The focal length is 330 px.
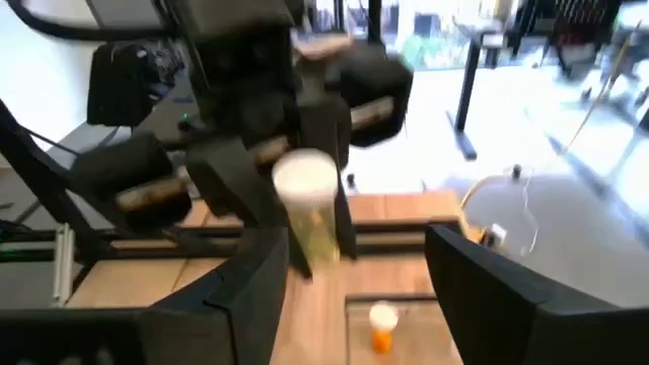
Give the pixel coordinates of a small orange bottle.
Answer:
(382, 326)

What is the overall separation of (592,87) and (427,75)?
1.509 m

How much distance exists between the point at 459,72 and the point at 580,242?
2354 millimetres

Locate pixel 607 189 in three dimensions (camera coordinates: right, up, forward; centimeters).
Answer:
(170.8, -4.1, 200.4)

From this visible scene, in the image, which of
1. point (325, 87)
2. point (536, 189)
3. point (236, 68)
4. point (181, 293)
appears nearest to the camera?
point (181, 293)

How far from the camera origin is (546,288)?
6.5 centimetres

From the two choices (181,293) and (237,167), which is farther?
(237,167)

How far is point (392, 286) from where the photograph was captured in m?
0.578

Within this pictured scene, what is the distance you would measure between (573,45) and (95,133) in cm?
355.7

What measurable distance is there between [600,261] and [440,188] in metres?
0.877

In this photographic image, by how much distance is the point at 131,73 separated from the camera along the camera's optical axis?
1994 millimetres

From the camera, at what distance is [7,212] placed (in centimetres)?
203.2

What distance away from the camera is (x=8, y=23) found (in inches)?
89.46

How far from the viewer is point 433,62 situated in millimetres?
3506

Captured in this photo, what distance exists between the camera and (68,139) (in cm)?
276.6

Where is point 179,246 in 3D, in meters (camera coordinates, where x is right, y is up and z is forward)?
(-0.304, -0.130, 0.658)

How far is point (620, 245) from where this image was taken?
1.670 m

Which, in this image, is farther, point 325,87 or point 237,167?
point 325,87
